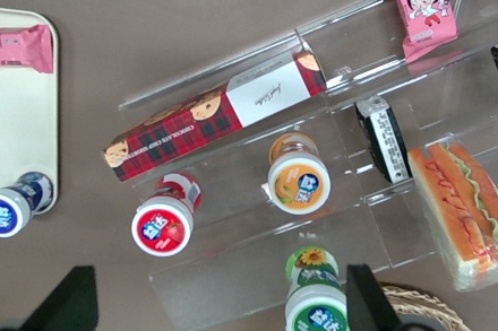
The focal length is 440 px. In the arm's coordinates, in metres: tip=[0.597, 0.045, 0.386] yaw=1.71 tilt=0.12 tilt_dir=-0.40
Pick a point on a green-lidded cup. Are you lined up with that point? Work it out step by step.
Green-lidded cup: pixel (318, 312)
Where the gripper would land: (261, 108)
Error right in the image ≈ 0.048 m
Error up in the image ≈ -0.140 m
Image right, in the arm's axes = (cos(yaw), sin(yaw)) = (cos(1.71), sin(1.71)) = (-0.139, 0.990)
Image up, in the arm's axes = (-sin(yaw), cos(yaw)) = (-0.990, -0.139)
Move = error right × image right + error up × image up = 0.048 × (-0.139, 0.990) + (-0.140) × (-0.990, -0.139) = (0.132, 0.067) m
Target = tip + move = (0.597, 0.045) + (0.132, 0.067) = (0.729, 0.112) m
Distance to move = √(0.132² + 0.067²) = 0.148 m
Lined up (within 0.02 m)? 0.148 ≥ 0.02, so no
